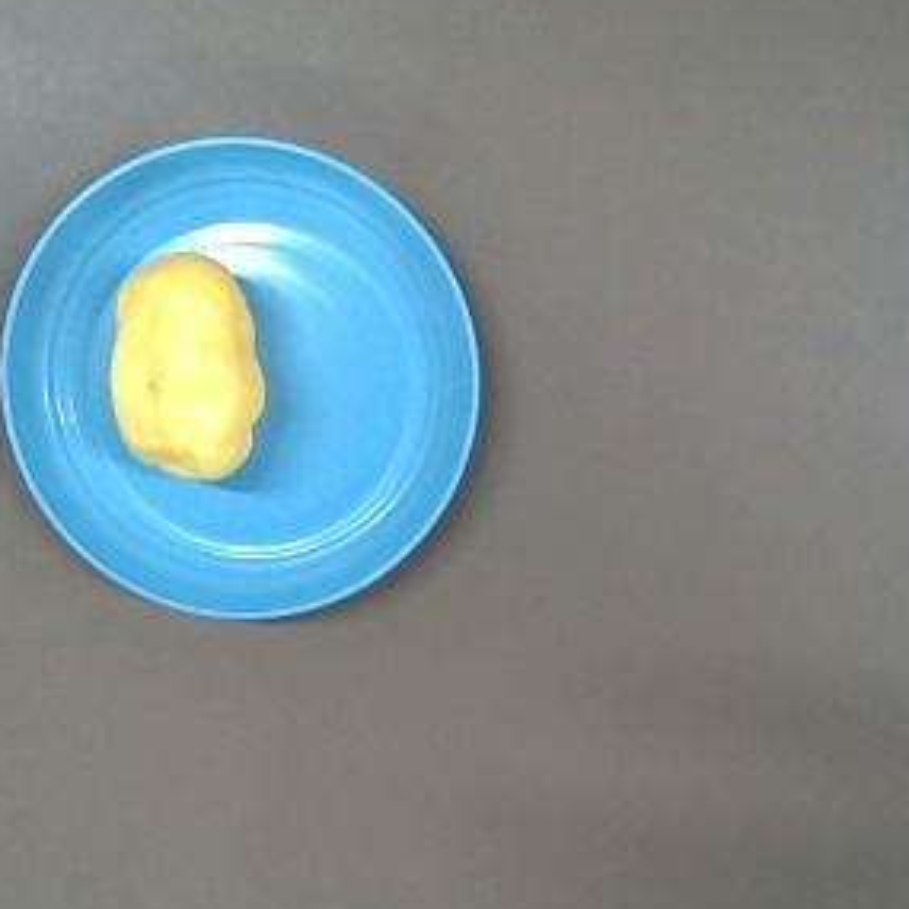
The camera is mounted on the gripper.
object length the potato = 8.8cm
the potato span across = 5.8cm
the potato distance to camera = 48.0cm
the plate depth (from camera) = 52.9cm
